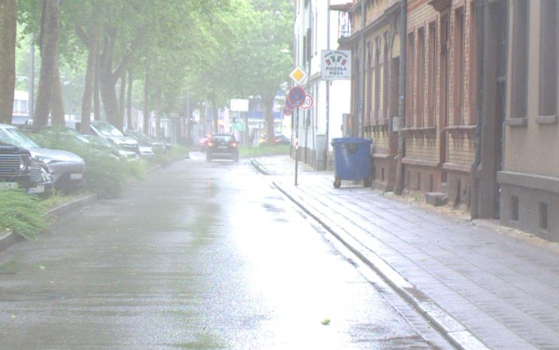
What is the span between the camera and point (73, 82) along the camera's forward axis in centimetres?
6582

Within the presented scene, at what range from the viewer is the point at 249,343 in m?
13.6

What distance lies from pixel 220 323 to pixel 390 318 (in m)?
1.71

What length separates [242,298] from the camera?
55.6ft

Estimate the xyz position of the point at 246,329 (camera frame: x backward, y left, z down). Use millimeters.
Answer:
(-14361, 240, 1116)

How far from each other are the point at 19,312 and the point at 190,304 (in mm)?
1542

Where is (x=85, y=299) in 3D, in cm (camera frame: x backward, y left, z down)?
(-1655, 164, 104)

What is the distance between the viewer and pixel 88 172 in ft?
136

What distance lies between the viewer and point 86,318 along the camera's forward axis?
15103 millimetres

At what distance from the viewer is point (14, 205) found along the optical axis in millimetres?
26173

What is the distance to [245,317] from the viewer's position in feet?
49.9

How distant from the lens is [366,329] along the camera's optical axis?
14380 mm

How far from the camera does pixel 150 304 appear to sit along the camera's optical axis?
16.1 m

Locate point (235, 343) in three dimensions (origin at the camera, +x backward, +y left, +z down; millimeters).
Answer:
(-13544, 299, 1149)

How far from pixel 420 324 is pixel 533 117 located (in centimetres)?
1259

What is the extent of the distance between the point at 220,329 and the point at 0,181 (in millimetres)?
13633

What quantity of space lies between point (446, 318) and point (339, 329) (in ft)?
3.74
